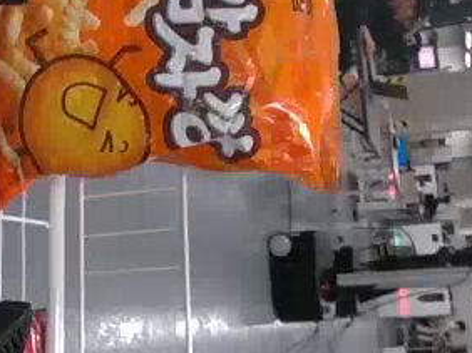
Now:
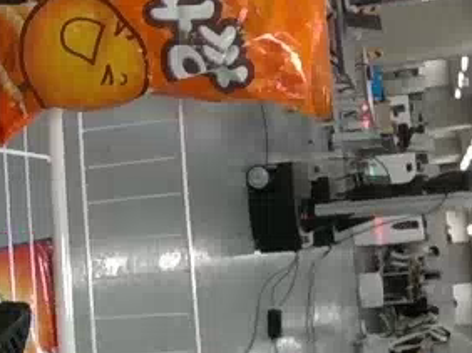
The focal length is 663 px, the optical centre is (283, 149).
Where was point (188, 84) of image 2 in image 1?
[190, 152]
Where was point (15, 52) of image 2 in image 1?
[15, 117]
